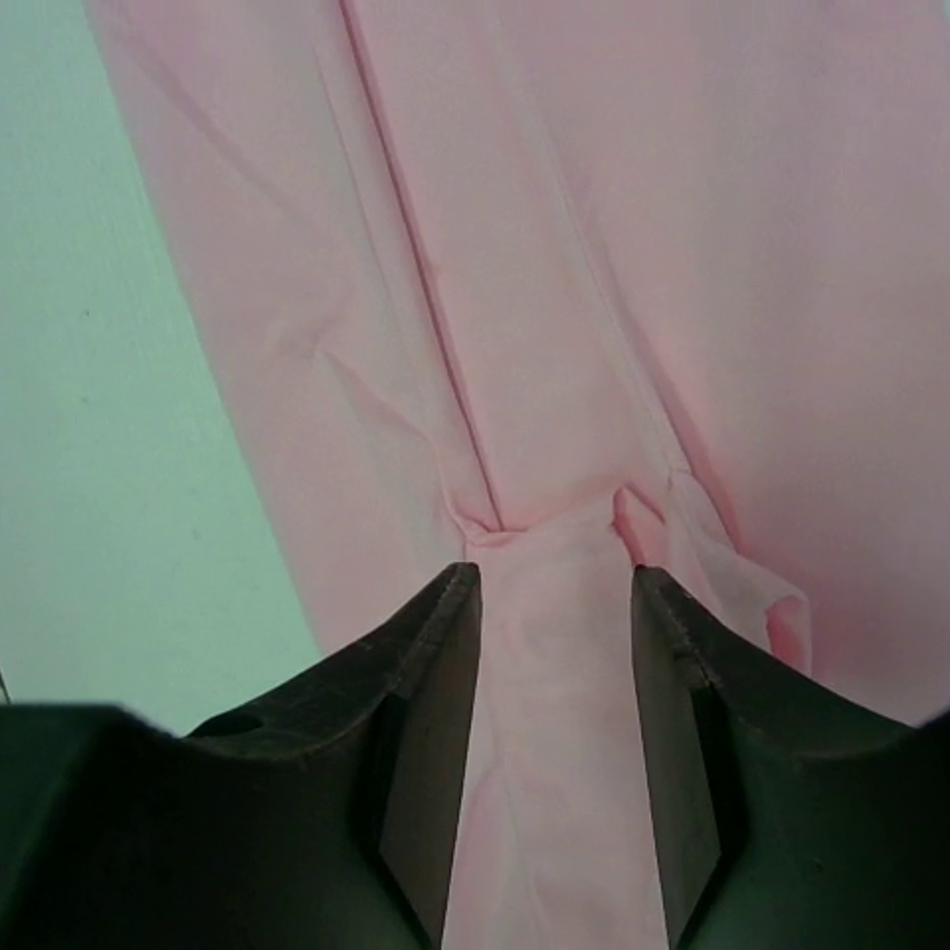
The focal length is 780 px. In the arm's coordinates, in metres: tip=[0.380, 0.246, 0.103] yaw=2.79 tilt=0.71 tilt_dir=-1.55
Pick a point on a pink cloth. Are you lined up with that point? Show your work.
Pink cloth: pixel (574, 291)
Spot straight below the gripper: (651, 480)
Offset right in the picture ≈ -0.023 m
Offset up in the picture ≈ 0.055 m
Picture right, in the arm's axes = (cos(yaw), sin(yaw)) = (cos(2.79), sin(2.79)) = (-0.939, 0.344)
Picture up, in the arm's axes = (-sin(yaw), cos(yaw)) = (-0.344, -0.939)
Move = offset right · picture right + offset up · picture up = -0.023 · (-0.939, 0.344) + 0.055 · (-0.344, -0.939) = (0.003, -0.060) m
Target = tip + move = (0.380, 0.246) + (0.003, -0.060) = (0.383, 0.186) m
Distance to move = √(0.003² + (-0.060)²) = 0.060 m
Lined up (within 0.02 m)? 0.060 ≥ 0.02, so no
